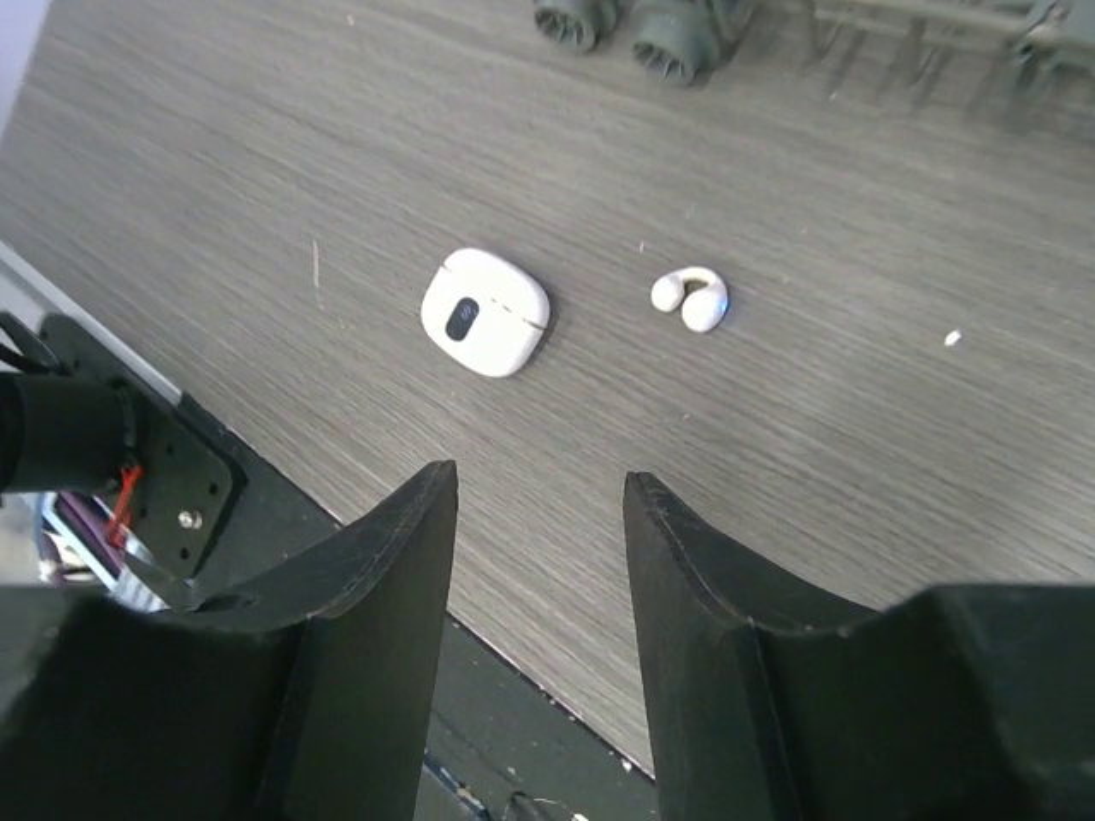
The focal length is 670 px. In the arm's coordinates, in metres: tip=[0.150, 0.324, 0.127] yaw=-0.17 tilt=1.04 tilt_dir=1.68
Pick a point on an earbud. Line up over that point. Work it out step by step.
Earbud: at (705, 308)
Going straight down, the gripper lands at: (675, 486)
Gap right in the image ≈ 0.015 m
Gap up in the image ≈ 0.064 m
Image right, in the arm's axes = (cos(yaw), sin(yaw)) = (cos(-0.17), sin(-0.17)) = (0.986, -0.169)
Image up, in the arm's axes = (-sin(yaw), cos(yaw)) = (0.169, 0.986)
Move = gap right × image right + gap up × image up = 0.015 × (0.986, -0.169) + 0.064 × (0.169, 0.986) = (0.026, 0.061) m
New position = tip + move = (0.150, 0.324) + (0.026, 0.061) = (0.176, 0.385) m
Length of the move = √(0.026² + 0.061²) = 0.066 m
Lined up before moving (within 0.02 m)? 0.066 ≥ 0.02, so no
